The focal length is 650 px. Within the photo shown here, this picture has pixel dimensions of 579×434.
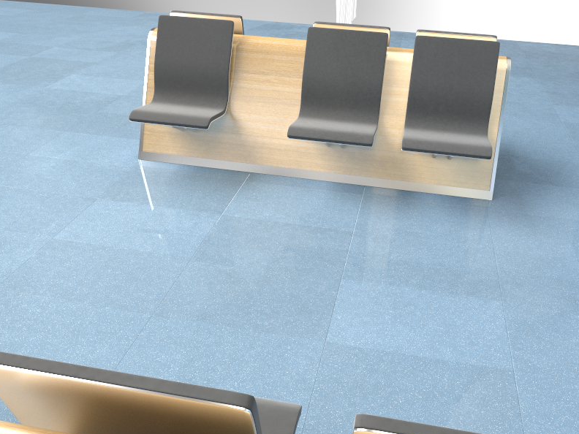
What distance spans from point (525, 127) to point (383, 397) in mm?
3559

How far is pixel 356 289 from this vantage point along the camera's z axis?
2980 millimetres

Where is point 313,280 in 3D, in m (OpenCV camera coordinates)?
(0.11, 0.30, 3.04)

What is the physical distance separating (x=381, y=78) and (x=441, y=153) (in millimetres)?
649

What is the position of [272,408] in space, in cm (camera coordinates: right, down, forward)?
(-4, 50, 170)

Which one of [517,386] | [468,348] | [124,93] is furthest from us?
[124,93]

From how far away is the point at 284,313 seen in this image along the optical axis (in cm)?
279

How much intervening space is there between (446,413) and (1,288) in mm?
1960

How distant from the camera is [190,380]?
239 centimetres

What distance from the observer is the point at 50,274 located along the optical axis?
300 cm

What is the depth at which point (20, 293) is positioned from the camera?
2854 mm

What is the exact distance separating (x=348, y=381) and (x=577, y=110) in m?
4.33

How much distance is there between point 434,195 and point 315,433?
83.8 inches

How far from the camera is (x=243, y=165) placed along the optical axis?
13.7 feet

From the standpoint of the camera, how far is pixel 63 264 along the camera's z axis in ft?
10.1

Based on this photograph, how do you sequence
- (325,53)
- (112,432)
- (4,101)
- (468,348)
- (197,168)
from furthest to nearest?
1. (4,101)
2. (197,168)
3. (325,53)
4. (468,348)
5. (112,432)

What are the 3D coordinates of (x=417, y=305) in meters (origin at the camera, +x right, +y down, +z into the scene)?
(0.57, 0.39, 2.88)

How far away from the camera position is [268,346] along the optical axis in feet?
8.48

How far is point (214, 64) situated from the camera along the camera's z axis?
4.07 m

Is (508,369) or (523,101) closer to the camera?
(508,369)

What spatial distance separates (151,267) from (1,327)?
2.33ft

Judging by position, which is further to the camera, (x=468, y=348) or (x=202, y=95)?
(x=202, y=95)
